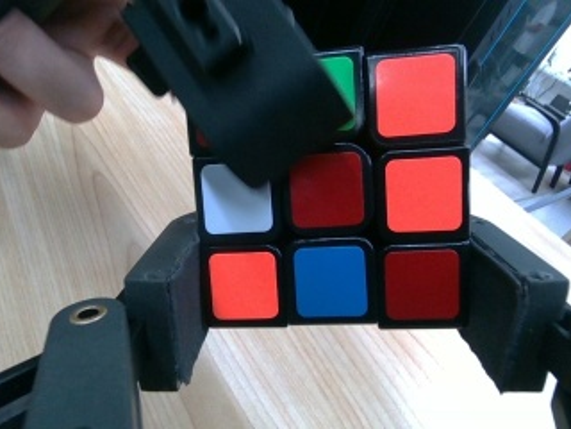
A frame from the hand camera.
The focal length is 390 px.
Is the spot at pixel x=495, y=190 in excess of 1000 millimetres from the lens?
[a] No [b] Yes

a

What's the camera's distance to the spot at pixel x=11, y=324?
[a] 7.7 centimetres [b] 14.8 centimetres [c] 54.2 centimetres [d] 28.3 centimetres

b

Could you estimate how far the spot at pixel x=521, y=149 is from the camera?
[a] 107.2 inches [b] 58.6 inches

a

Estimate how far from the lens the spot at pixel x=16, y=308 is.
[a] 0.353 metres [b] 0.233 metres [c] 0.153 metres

c

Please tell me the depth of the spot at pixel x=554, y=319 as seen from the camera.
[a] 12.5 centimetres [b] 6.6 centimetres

b

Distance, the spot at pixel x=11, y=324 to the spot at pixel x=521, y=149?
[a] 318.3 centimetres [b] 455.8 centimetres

a

